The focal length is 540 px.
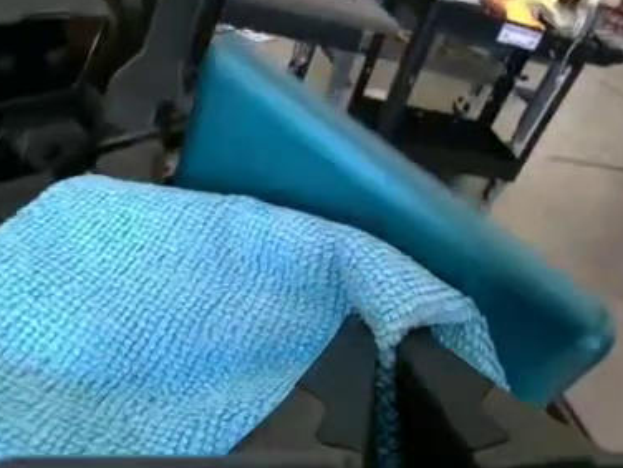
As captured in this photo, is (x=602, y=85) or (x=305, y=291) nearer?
(x=305, y=291)

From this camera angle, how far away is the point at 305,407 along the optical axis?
6.7 cm

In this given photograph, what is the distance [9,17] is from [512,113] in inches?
126.28

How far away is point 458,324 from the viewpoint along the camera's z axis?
9.6 centimetres

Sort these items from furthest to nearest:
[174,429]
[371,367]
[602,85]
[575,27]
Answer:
[602,85], [575,27], [174,429], [371,367]

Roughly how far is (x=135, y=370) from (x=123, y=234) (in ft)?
0.097

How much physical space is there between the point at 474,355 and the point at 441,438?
0.103 feet

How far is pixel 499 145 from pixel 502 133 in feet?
0.823

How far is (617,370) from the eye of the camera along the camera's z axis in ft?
6.512

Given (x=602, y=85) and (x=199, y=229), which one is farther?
(x=602, y=85)

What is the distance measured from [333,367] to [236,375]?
36 millimetres

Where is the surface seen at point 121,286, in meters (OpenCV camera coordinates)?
(-0.039, 0.011, 0.114)

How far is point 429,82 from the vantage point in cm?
317.2

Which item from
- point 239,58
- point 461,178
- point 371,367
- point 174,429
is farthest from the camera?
point 461,178

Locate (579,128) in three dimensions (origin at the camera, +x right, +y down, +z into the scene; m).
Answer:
(2.010, -0.789, 3.976)

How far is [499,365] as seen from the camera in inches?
3.88

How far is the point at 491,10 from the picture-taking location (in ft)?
6.859

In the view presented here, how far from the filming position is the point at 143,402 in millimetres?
106

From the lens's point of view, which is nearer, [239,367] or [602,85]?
[239,367]

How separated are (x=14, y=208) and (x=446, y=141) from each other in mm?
2484

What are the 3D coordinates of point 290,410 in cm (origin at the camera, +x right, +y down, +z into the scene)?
(-0.3, 2.2, 6.6)

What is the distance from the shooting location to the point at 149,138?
0.200 m

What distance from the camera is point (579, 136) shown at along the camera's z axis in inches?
151.54
